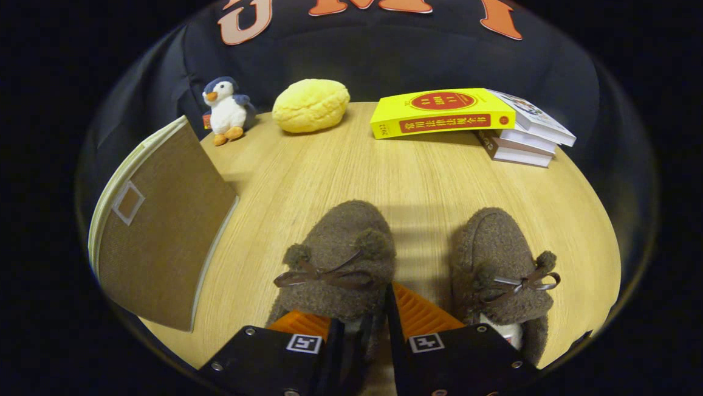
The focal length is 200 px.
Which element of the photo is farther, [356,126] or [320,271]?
[356,126]

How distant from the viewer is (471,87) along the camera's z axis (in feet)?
1.425

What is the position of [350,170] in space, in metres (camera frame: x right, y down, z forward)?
(-0.002, -0.050, 0.305)

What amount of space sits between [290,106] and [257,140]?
14.7 cm

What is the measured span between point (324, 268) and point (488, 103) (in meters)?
0.390

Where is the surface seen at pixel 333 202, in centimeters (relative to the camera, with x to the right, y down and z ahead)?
(-2.4, 0.7, 26.2)

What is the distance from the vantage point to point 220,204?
0.817 feet

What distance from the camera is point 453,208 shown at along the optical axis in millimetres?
232

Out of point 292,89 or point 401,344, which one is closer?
point 401,344

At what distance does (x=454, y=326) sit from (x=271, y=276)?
0.191 metres

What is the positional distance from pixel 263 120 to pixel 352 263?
0.575m

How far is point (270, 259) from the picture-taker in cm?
21.2

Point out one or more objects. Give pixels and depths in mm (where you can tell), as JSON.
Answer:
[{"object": "yellow bun-shaped cushion", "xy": [312, 104], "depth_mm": 343}, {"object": "wooden table", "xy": [409, 174], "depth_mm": 283}, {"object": "plush penguin", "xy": [226, 109], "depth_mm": 404}, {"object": "storage box", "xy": [155, 222]}]

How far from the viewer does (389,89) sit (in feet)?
1.716

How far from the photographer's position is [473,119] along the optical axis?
264 millimetres

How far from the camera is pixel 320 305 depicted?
95 mm

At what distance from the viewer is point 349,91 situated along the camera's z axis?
1.819 feet

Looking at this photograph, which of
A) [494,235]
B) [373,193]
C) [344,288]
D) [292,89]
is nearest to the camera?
[344,288]
